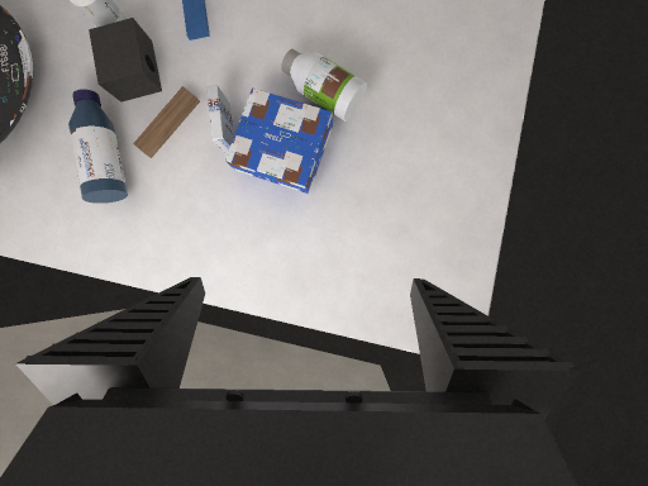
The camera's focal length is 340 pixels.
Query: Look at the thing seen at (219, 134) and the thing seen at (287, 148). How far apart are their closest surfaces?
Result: 0.7 centimetres
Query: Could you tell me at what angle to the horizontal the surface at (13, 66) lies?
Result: 1 degree
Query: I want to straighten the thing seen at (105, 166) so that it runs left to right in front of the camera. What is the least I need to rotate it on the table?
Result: 75 degrees
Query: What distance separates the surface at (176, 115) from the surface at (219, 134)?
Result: 9.5 centimetres
